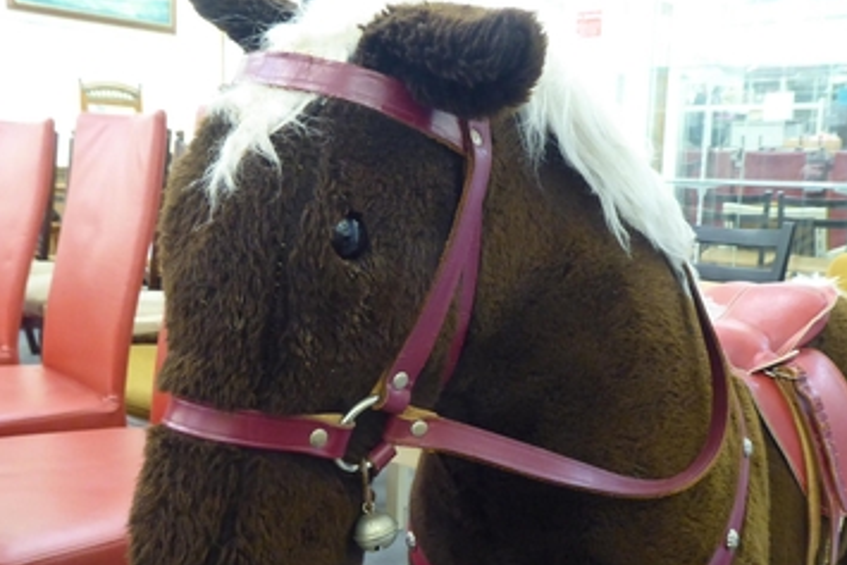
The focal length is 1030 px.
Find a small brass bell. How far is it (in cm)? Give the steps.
Position in the image: (373, 520)
Edge pixels: (366, 461), (378, 549)
Apparent size = √((378 - 366)² + (549 - 461)²) = 89 px
Actual size ≈ 4.9 cm
Distance from the camera = focal length · actual size / apparent size = 1030 · 4.9 / 89 = 56.7 cm
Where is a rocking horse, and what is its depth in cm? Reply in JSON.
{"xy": [511, 399], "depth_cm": 60.4}
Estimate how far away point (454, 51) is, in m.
0.50
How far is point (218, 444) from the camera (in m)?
0.53
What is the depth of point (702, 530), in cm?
65.4
